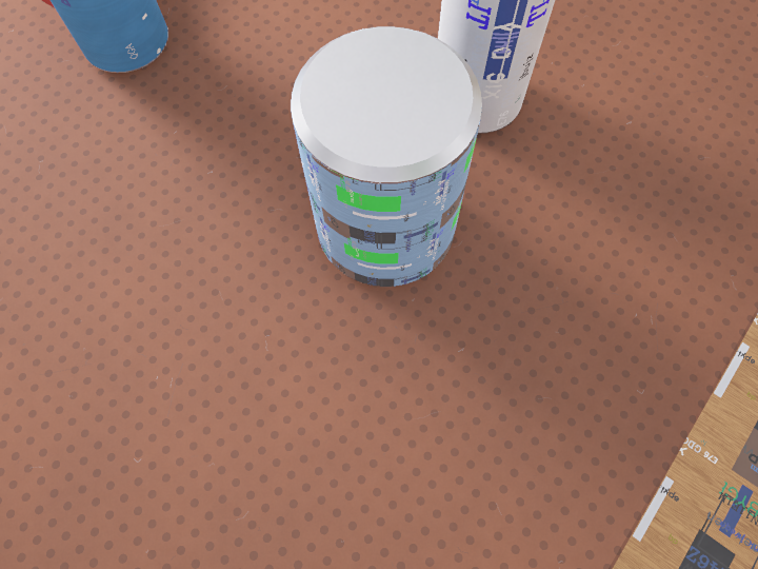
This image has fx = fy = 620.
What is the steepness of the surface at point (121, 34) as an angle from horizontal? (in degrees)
Approx. 90°.

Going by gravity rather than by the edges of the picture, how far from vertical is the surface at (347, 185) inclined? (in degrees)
Approx. 0°.

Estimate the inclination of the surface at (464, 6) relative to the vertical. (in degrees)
Approx. 0°.

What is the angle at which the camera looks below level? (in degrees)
Approx. 68°.

